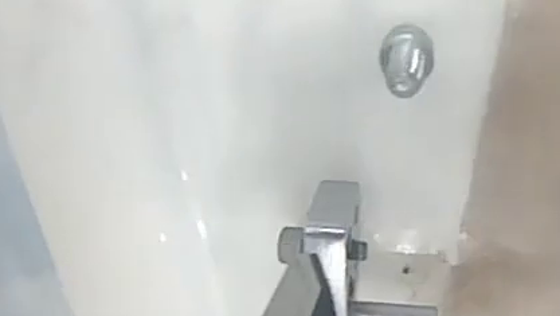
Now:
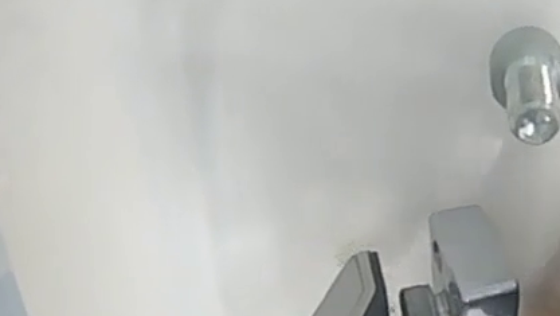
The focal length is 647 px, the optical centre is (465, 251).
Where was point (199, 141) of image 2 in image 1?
[185, 140]
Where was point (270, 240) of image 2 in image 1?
[246, 214]
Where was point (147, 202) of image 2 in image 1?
[151, 193]
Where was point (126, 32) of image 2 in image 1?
[127, 64]
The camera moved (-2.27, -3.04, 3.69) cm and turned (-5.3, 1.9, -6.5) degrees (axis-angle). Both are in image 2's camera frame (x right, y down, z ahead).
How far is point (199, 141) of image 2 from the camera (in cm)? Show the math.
In image 1: (185, 140)
Lens distortion: too large to triangulate
Estimated depth ≈ 11.7 cm
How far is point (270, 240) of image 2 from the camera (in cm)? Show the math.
In image 1: (246, 214)
Lens distortion: small
With the camera's turn undone = (246, 214) rotated by (5.3, -1.9, 6.5) degrees = (228, 126)
Shift in y = 126 - 240 = -114 px
Pixels from centre = 126 - 251 = -125 px
Depth = (focal length · move down - pixels from centre · move ahead) / shift = (647 · (-3.04) - (-125) · 3.69) / (-114) = (-1966.88 - (-461.25)) / (-114) = -1505.63 / (-114) = 13.2 cm
